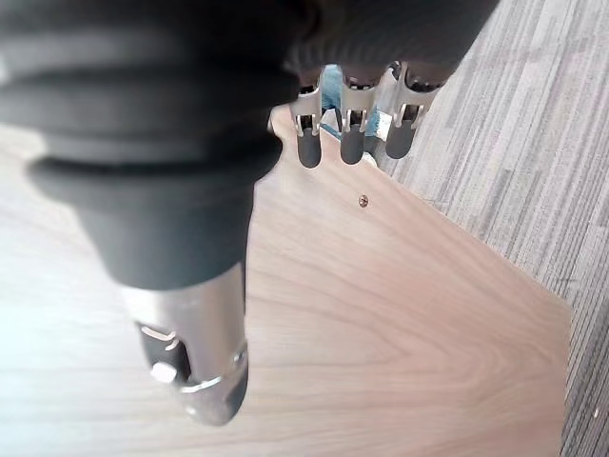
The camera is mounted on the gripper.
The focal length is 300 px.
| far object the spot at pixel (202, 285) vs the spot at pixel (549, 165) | the spot at pixel (549, 165) |
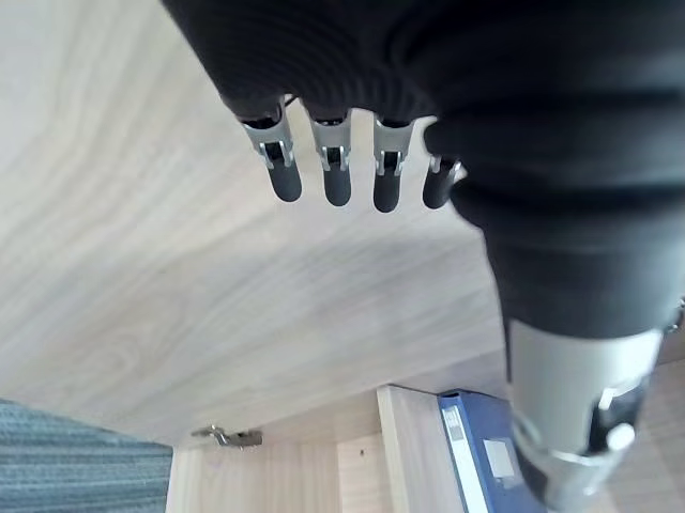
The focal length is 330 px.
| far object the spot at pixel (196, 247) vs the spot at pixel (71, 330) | the spot at pixel (71, 330) |
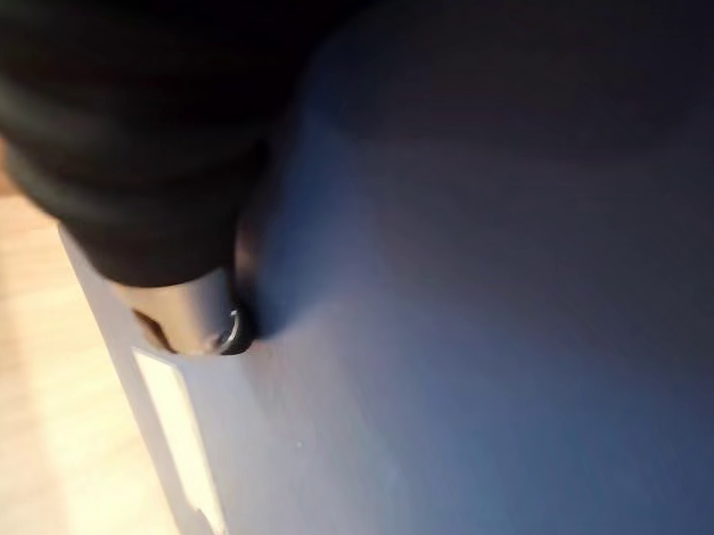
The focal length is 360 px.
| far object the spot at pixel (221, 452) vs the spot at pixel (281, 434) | the spot at pixel (221, 452) |
